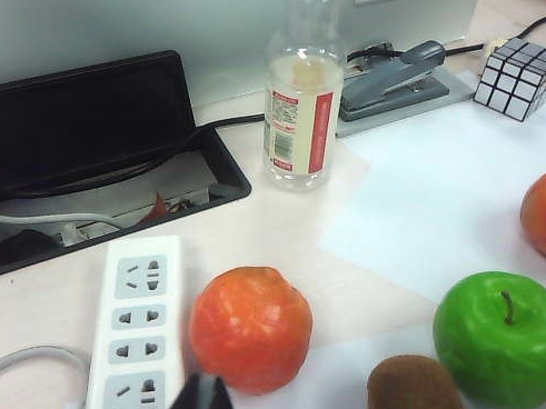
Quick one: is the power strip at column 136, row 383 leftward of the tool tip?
Yep.

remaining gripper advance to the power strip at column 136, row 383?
About 137 millimetres.

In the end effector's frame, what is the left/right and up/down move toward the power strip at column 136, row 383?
Left by 62 millimetres, down by 167 millimetres.

